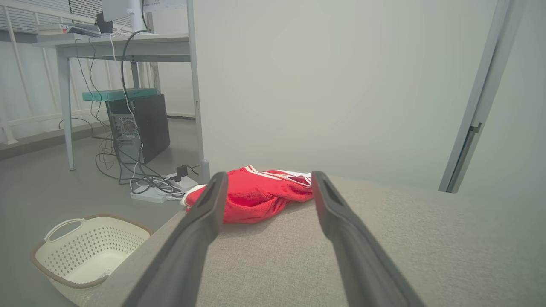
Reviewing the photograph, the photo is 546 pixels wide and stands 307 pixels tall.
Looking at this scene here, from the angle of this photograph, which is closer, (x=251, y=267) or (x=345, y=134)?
(x=251, y=267)

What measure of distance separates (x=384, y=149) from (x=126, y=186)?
1.299 m

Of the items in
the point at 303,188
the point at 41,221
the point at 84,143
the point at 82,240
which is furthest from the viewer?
the point at 84,143

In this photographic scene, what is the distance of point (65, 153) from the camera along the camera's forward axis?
4.999 ft

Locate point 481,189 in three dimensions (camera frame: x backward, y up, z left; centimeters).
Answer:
(-70.0, -13.8, -72.2)

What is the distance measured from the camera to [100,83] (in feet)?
6.290

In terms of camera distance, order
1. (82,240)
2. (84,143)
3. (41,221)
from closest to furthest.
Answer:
1. (82,240)
2. (41,221)
3. (84,143)

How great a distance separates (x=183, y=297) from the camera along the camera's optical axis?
0.056 metres

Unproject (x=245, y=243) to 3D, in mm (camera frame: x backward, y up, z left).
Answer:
(-310, -137, 38)

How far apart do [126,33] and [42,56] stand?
127.1cm

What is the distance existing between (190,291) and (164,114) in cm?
189.0

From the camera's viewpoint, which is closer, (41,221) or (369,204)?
(369,204)

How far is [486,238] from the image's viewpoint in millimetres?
313

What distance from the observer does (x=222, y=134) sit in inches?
34.85

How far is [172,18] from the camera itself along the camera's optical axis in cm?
219.3

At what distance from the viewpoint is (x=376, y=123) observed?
0.722 metres

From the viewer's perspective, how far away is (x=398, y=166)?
2.442ft

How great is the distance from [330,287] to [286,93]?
2.086ft

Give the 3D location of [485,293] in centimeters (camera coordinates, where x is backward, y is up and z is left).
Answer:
(-22.9, -16.9, -24.9)

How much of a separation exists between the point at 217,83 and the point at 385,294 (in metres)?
0.849

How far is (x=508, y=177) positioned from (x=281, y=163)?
2.526ft

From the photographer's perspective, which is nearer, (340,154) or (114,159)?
(340,154)

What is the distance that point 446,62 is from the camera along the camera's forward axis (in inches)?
24.39
